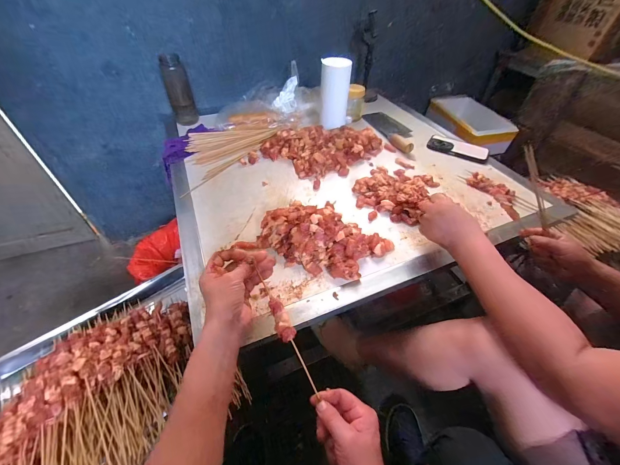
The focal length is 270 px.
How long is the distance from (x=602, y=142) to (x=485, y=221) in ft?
2.90

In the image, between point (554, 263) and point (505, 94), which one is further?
point (505, 94)

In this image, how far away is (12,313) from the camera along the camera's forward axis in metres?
0.93

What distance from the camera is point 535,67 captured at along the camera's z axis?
104.1 centimetres

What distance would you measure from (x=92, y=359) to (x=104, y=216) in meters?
0.81

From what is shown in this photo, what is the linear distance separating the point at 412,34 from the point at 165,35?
2.934 ft

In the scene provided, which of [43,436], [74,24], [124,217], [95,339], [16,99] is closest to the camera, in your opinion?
[43,436]

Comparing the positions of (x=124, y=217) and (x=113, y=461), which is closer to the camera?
(x=113, y=461)

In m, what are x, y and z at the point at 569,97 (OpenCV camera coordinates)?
(0.958, -0.497, 0.984)

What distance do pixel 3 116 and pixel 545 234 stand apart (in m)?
1.48

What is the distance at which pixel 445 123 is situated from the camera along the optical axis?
4.040 ft

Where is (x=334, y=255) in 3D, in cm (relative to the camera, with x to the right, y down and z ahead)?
(4.6, 4.4, 49.6)

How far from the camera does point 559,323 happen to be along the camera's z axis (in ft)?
1.12

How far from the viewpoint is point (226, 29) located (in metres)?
0.81

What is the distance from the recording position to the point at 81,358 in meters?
0.48

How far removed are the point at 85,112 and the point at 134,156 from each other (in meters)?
0.18

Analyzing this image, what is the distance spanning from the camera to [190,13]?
0.76m

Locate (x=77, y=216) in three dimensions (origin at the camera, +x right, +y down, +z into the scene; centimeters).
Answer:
(-95.6, -6.6, 109.7)

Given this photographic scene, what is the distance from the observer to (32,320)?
917 millimetres

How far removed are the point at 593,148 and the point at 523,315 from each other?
3.896 feet

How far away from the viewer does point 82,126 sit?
2.837 ft

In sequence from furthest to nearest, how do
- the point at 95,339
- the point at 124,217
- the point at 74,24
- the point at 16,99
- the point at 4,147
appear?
1. the point at 124,217
2. the point at 4,147
3. the point at 16,99
4. the point at 74,24
5. the point at 95,339

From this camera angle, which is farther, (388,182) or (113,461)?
(388,182)
